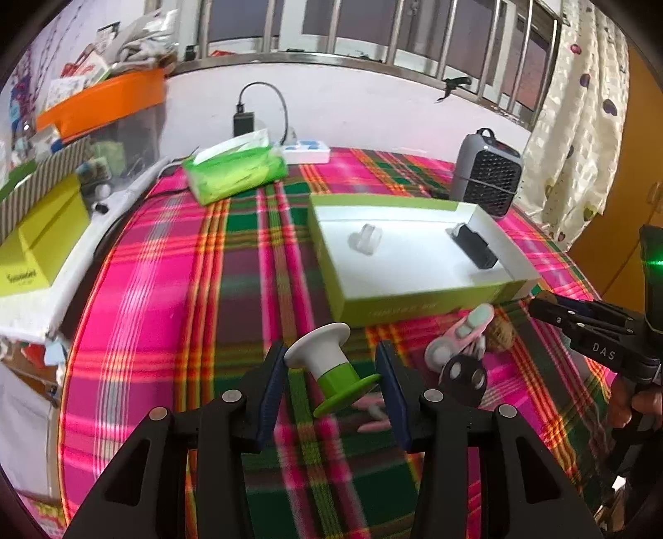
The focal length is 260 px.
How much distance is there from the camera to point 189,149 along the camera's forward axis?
18.49 inches

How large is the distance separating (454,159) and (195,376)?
75.4cm

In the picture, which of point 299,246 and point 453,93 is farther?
point 453,93

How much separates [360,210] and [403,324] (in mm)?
146

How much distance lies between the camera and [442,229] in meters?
0.311

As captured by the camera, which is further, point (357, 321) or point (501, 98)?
point (501, 98)

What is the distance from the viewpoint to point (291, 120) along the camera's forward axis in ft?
1.577

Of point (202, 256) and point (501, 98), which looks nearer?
point (202, 256)

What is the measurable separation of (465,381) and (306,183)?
12.67 inches

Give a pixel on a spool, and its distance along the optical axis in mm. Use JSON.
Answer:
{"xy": [331, 369], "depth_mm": 101}

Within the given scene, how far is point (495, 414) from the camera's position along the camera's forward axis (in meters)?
0.062

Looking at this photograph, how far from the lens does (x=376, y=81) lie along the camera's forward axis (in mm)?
438

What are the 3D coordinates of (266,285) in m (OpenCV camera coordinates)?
(-0.056, 0.003, 0.213)

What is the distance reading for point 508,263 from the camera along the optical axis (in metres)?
0.267

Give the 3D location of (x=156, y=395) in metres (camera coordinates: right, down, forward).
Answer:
(-0.119, 0.077, 0.131)

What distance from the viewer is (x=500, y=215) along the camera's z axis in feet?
1.113

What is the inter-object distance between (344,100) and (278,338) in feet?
1.752

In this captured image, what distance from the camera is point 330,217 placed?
28.2 centimetres
